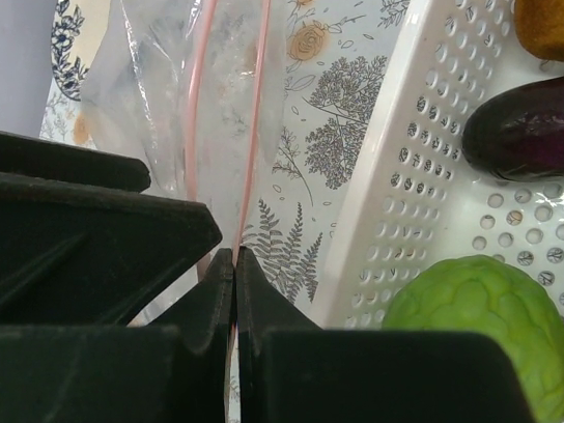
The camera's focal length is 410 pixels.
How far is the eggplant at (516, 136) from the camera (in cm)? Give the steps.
Actual size ≈ 4.1 cm
Edge pixels: (516, 88), (516, 180)
Size in pixels = 180 - 88 = 92 px
Distance = focal length · actual size / size in pixels = 410 · 4.1 / 92 = 18.3 cm
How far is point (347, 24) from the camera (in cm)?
27.9
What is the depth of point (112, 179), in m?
0.166
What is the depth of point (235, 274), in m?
0.117
